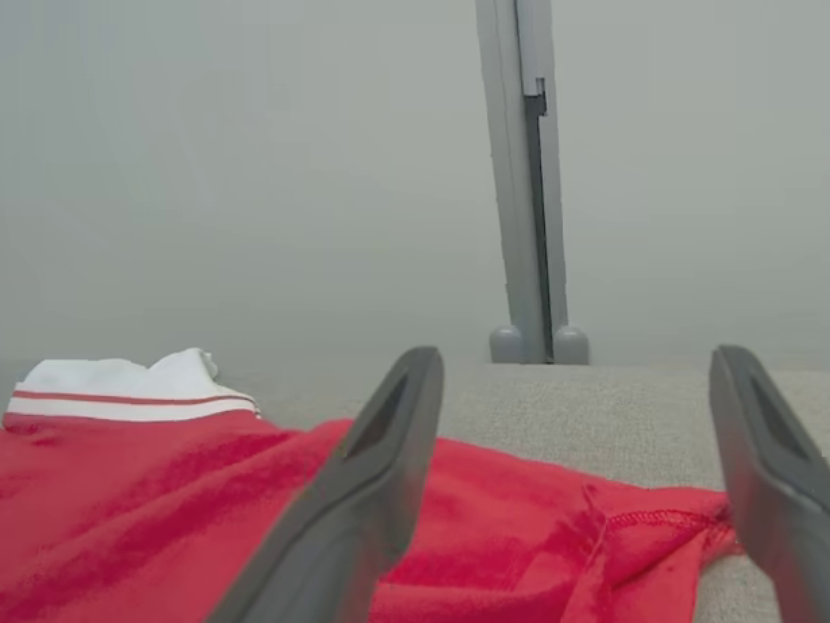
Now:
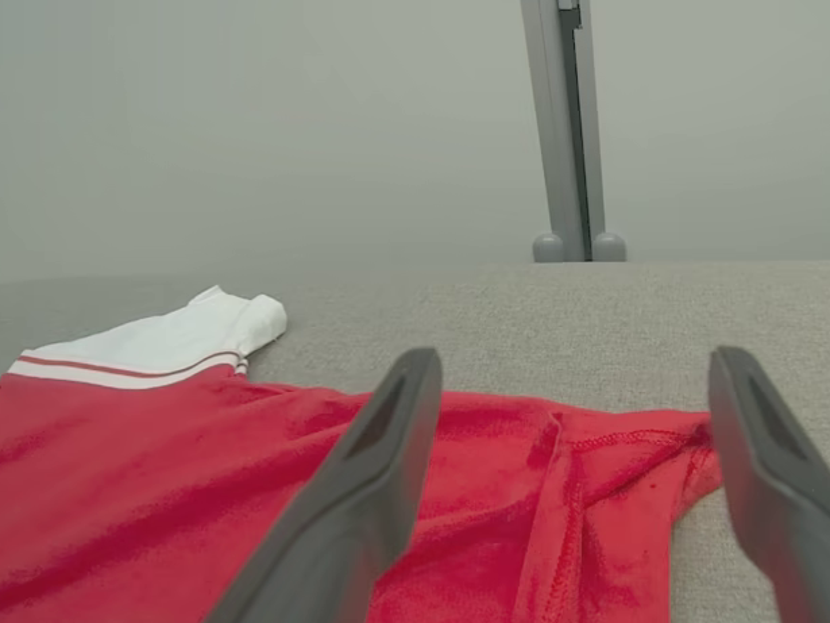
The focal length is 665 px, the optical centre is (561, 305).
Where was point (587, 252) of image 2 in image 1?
[548, 350]
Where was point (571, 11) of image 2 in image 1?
[536, 98]
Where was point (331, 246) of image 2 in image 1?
[271, 331]
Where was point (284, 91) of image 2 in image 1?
[230, 166]
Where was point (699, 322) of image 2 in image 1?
[661, 448]
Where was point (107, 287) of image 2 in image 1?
out of view
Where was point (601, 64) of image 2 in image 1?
[565, 153]
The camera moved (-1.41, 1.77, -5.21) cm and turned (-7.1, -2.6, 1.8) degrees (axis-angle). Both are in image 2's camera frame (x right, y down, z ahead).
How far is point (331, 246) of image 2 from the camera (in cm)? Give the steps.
Same point in image 1: (271, 331)
Lens distortion: small
Corrected for the turn = (271, 331) rotated by (7.1, 2.6, -1.8) degrees = (305, 257)
Parallax in x = 305 - 331 = -26 px
Pixels from centre = 305 - 561 = -256 px
Depth = (focal length · move right - pixels from centre · move ahead) / parallax = (665 · (-1.41) - (-256) · (-5.21)) / (-26) = (-937.65 - 1333.76) / (-26) = -2271.41 / (-26) = 87.4 cm
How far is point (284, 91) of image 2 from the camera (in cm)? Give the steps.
Same point in image 1: (230, 166)
Lens distortion: small
Corrected for the turn = (230, 166) rotated by (7.1, 2.6, -1.8) degrees = (251, 92)
Parallax in x = 251 - 284 = -33 px
Pixels from centre = 251 - 561 = -310 px
Depth = (focal length · move right - pixels from centre · move ahead) / parallax = (665 · (-1.41) - (-310) · (-5.21)) / (-33) = (-937.65 - 1615.1) / (-33) = -2552.75 / (-33) = 77.4 cm
